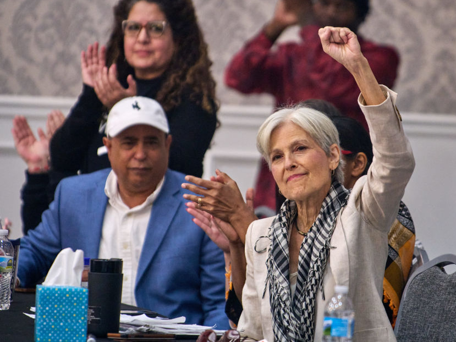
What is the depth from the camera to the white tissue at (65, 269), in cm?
565.5
